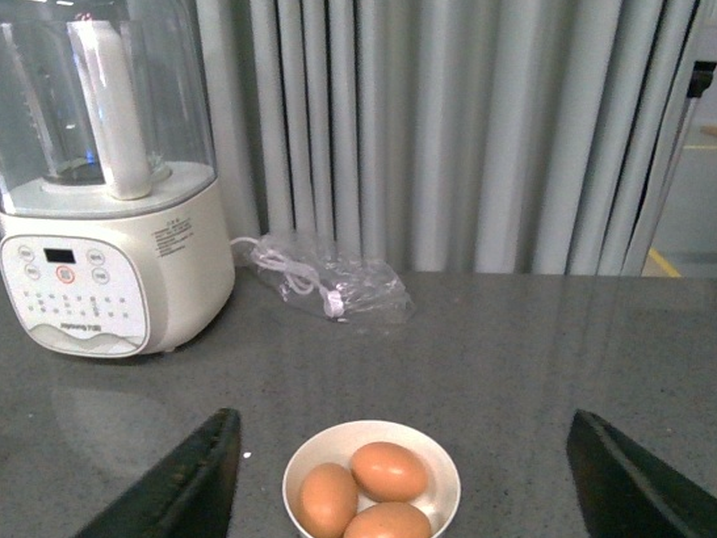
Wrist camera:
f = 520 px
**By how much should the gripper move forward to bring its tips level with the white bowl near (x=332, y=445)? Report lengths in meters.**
0.212 m

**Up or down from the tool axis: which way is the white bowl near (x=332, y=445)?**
Down

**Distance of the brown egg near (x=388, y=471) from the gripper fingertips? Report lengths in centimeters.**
28.4 cm

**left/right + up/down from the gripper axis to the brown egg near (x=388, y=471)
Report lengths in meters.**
Right by 0.016 m / down by 0.214 m

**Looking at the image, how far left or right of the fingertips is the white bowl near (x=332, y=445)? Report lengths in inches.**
Left by 0.9 in

